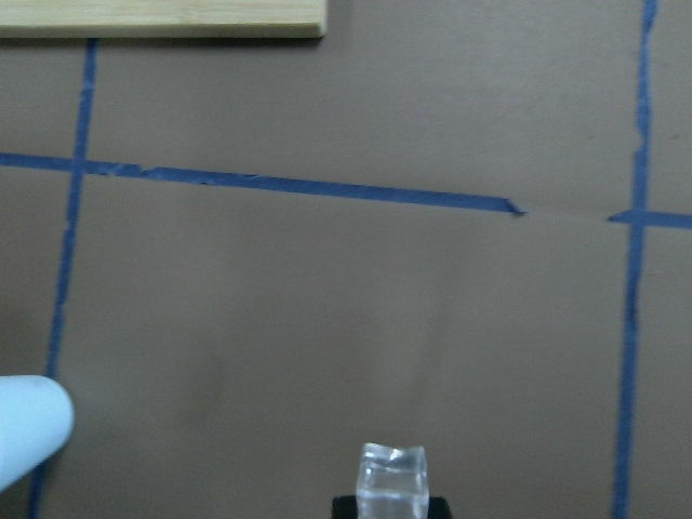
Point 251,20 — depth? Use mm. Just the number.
348
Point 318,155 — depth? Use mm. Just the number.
354
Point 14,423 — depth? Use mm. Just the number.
292
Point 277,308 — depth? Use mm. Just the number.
349
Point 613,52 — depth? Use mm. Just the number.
342
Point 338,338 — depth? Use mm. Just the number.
345
